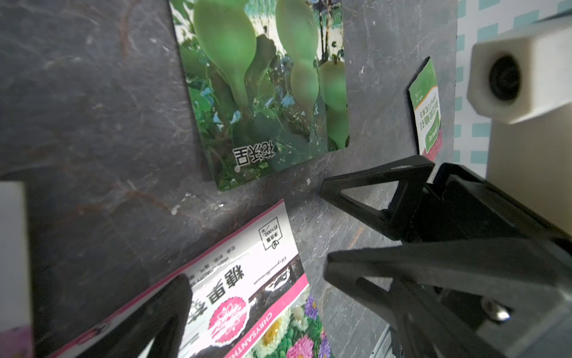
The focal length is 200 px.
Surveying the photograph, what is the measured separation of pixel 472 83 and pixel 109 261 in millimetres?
184

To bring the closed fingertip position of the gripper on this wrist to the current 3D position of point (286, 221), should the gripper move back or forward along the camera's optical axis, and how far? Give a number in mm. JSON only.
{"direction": "forward", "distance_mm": 43}

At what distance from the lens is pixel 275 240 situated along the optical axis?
5.20 inches

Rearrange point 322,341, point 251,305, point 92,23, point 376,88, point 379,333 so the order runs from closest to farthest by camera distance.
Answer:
1. point 92,23
2. point 251,305
3. point 322,341
4. point 376,88
5. point 379,333

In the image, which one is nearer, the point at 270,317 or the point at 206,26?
the point at 206,26

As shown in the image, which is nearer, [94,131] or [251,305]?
[94,131]

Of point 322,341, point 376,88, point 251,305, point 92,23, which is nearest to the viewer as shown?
point 92,23

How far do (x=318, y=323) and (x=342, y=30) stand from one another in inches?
9.06

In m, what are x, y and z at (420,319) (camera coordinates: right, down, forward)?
(0.049, 0.050, 0.074)

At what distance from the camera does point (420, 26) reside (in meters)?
0.27

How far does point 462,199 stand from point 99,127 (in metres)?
0.19

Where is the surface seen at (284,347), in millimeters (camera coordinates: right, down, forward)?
(-3, 119, 146)

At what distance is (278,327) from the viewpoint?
14.1 centimetres

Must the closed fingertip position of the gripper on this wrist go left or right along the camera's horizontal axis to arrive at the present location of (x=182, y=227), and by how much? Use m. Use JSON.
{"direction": "left", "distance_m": 0.051}

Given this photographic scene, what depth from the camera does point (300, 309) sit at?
0.15m

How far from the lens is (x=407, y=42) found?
251 mm

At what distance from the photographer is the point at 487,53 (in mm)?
93

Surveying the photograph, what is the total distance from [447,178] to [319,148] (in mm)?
98

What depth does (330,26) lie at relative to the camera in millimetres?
152

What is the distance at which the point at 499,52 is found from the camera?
0.09 m

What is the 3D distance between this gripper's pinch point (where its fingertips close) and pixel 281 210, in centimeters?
4.8

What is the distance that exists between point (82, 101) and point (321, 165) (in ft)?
0.44

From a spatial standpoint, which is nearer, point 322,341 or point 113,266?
point 113,266

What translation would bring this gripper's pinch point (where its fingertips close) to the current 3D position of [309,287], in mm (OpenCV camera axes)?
(17, 34, 65)

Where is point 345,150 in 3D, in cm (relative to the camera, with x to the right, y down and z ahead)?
(5.2, -2.0, 18.0)

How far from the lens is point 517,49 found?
0.08 meters

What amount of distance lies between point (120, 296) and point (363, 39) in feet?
0.78
